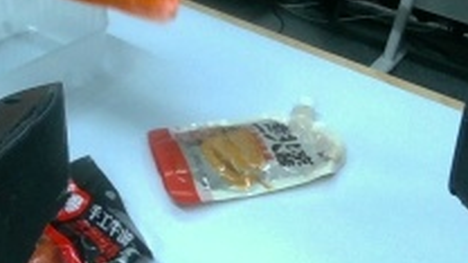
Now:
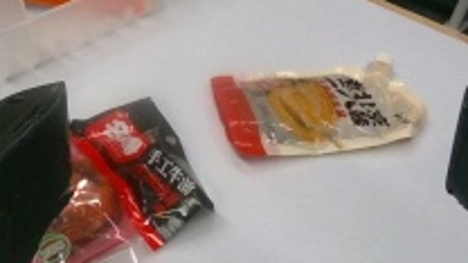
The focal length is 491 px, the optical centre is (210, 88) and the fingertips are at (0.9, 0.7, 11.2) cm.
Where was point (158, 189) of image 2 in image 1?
[99, 243]
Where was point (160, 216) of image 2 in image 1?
out of view
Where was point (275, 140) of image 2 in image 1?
[208, 186]
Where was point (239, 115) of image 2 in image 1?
[174, 166]
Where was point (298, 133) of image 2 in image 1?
[229, 178]
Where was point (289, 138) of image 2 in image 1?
[221, 183]
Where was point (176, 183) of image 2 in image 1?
[116, 235]
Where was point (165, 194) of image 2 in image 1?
[106, 246]
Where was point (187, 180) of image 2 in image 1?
[126, 232]
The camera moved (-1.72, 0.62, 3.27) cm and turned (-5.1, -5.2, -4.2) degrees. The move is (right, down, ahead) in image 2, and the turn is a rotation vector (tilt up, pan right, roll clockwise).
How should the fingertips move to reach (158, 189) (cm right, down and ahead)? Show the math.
Match in image 1: (99, 243)
Lens distortion: small
With the camera's turn undone = (99, 243) rotated by (5.1, 5.2, 4.2) degrees = (138, 187)
Shift in x = 138 - 158 = -20 px
Pixels from centre = 138 - 210 = -72 px
Depth = (focal length * move right - pixels from centre * move ahead) / shift = (491 * (-1.72) - (-72) * 3.27) / (-20) = (-844.52 - (-235.44)) / (-20) = -609.08 / (-20) = 30.5 cm
Right of the camera = (x - centre x) * depth / focal length = (158 - 210) * 30.5 / 491 = -3.2 cm
Down from the camera = (y - centre y) * depth / focal length = (189 - 88) * 30.5 / 491 = 6.3 cm
Offset = (right, down, depth) - fingertips = (-3.2, 6.3, 30.5) - (0.9, 0.7, 11.2) = (-4.1, 5.6, 19.3) cm
Is that point where the fingertips would close? no
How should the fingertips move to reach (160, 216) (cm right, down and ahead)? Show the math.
Match in image 1: out of view, so can't triangulate
Depth by eye: about 28.5 cm
Right of the camera = (x - centre x) * depth / focal length = (160 - 210) * 28.5 / 491 = -2.9 cm
Down from the camera = (y - centre y) * depth / focal length = (216 - 88) * 28.5 / 491 = 7.4 cm
Offset = (right, down, depth) - fingertips = (-2.9, 7.4, 28.5) - (0.9, 0.7, 11.2) = (-3.8, 6.7, 17.3) cm
Is that point where the fingertips would close? no
